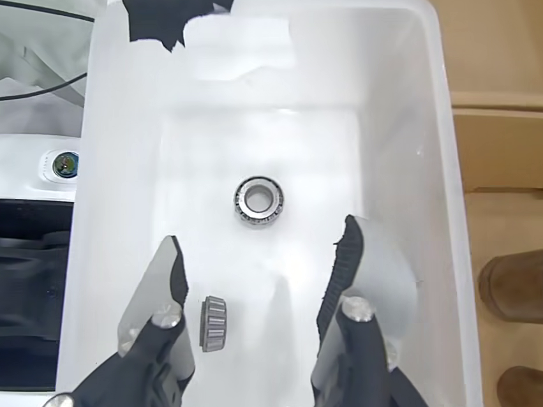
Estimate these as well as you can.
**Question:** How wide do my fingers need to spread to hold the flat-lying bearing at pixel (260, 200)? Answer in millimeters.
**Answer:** 38 mm

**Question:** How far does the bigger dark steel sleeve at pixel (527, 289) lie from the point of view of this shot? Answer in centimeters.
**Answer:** 18.3 cm

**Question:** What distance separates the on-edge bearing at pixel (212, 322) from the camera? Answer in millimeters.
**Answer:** 196 mm

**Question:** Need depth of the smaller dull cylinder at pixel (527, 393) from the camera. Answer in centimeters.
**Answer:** 18.7 cm

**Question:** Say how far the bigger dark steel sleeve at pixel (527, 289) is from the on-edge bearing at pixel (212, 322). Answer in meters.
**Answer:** 0.201 m

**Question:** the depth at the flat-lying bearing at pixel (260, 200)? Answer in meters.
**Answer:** 0.236 m

